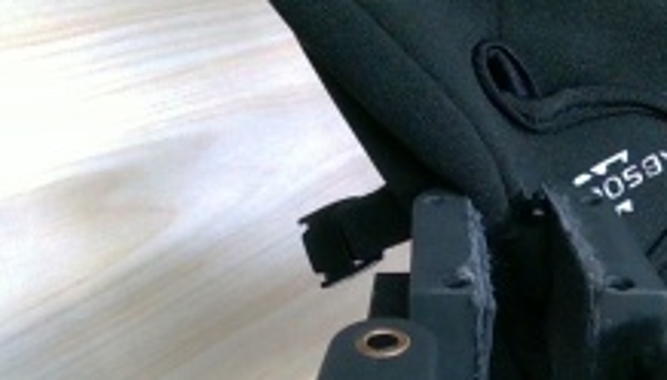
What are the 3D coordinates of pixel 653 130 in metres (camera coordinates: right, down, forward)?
(0.067, -0.013, 0.130)

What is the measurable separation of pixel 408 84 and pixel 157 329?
15.2cm

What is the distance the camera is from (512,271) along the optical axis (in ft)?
0.336

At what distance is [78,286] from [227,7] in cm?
14.0

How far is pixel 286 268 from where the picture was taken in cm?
24.8

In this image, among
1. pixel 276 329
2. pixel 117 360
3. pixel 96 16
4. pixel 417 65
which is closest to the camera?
pixel 417 65

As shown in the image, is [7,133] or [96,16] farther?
[96,16]

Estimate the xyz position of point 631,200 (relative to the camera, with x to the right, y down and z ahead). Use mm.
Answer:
(60, 2, 125)

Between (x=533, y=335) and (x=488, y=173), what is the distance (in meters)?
0.027

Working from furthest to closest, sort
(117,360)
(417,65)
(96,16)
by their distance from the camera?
(96,16), (117,360), (417,65)

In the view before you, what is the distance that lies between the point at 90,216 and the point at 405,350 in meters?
0.186

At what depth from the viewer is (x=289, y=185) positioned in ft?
0.872

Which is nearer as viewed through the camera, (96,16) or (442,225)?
(442,225)

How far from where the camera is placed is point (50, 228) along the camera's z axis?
22.9 centimetres

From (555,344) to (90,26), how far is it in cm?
23.7

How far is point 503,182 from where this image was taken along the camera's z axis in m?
0.107

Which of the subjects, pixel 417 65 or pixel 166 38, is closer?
pixel 417 65

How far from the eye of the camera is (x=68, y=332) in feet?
0.705

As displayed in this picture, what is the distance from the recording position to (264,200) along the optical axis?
0.259 metres

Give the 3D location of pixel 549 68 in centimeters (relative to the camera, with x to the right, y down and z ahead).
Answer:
(4.3, -2.4, 12.7)

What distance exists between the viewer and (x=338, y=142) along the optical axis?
0.285 m

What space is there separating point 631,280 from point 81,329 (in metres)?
0.183

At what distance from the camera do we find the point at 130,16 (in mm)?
282
